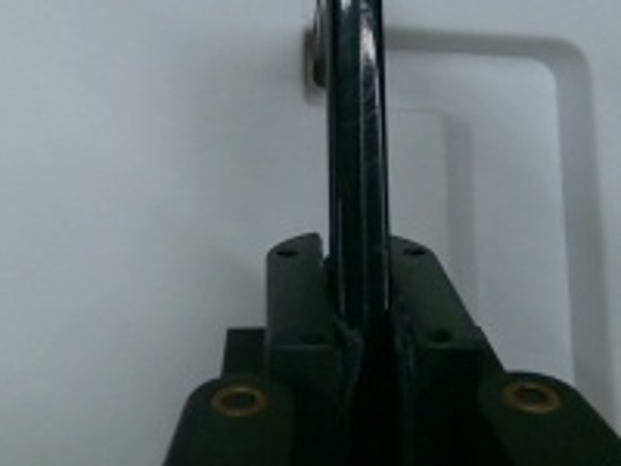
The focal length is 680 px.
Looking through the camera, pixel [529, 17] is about 0.142 meters away.
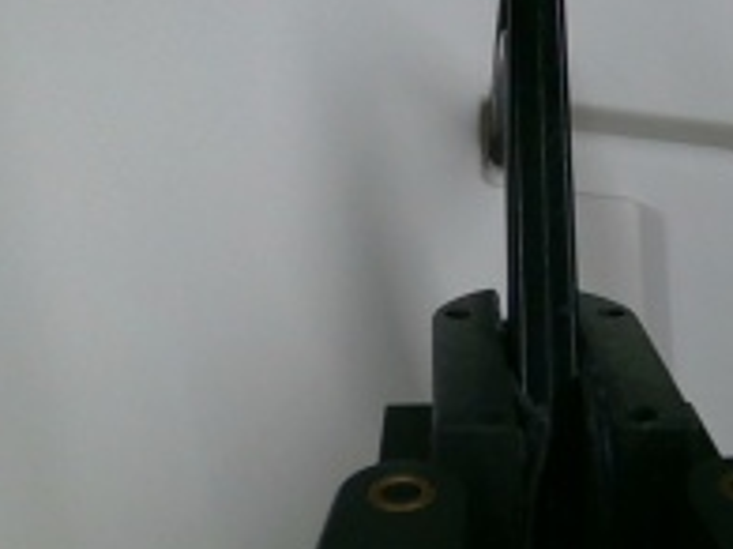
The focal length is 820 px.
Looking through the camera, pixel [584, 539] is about 0.079 meters away.
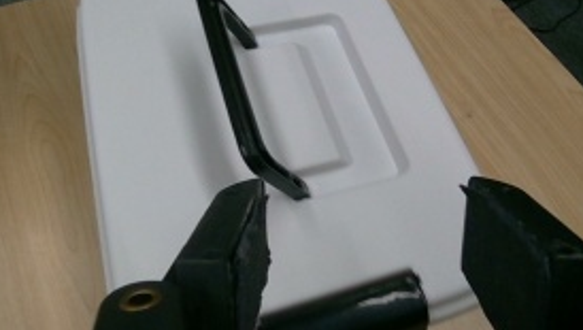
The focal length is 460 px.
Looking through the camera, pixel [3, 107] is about 0.414 meters away.
